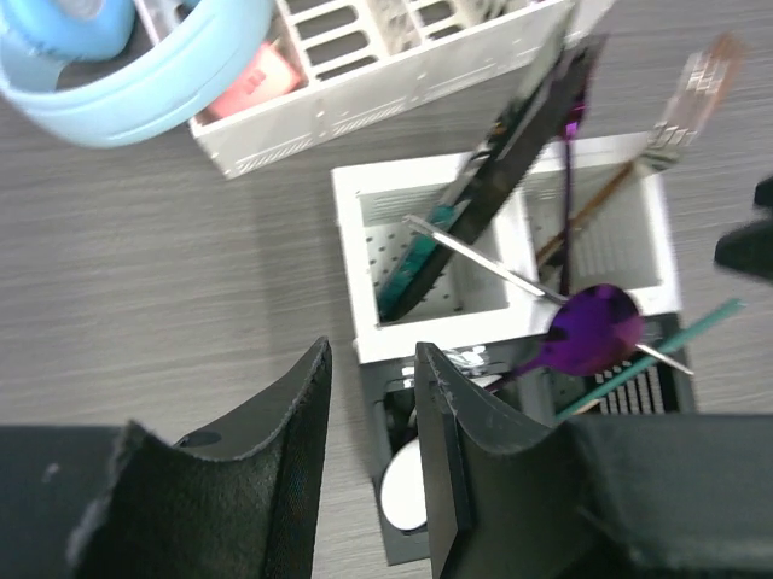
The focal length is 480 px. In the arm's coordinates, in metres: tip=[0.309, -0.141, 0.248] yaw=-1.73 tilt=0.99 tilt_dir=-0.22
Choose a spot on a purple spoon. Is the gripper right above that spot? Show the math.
Purple spoon: at (597, 328)
Where the gripper would land: (361, 347)
Gap right in the image ≈ 0.110 m
Gap up in the image ≈ 0.009 m
Image right, in the arm's axes = (cos(yaw), sin(yaw)) = (cos(-1.73), sin(-1.73)) = (-0.159, -0.987)
Image up, in the arm's axes = (-sin(yaw), cos(yaw)) = (0.987, -0.159)
Move = gap right × image right + gap up × image up = 0.110 × (-0.159, -0.987) + 0.009 × (0.987, -0.159) = (-0.009, -0.110) m
Goal = tip + move = (0.309, -0.141) + (-0.009, -0.110) = (0.300, -0.251) m
Length of the move = √((-0.009)² + (-0.110)²) = 0.110 m
Lined up (within 0.02 m)? 0.110 ≥ 0.02, so no
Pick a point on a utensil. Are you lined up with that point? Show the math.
Utensil: at (709, 72)
Where the gripper would land: (361, 347)
Gap right in the image ≈ 0.171 m
Gap up in the image ≈ 0.136 m
Image right, in the arm's axes = (cos(yaw), sin(yaw)) = (cos(-1.73), sin(-1.73)) = (-0.159, -0.987)
Image up, in the arm's axes = (-sin(yaw), cos(yaw)) = (0.987, -0.159)
Move = gap right × image right + gap up × image up = 0.171 × (-0.159, -0.987) + 0.136 × (0.987, -0.159) = (0.107, -0.190) m
Goal = tip + move = (0.309, -0.141) + (0.107, -0.190) = (0.416, -0.331) m
Length of the move = √(0.107² + (-0.190)²) = 0.218 m
Lined up (within 0.02 m)? 0.218 ≥ 0.02, so no
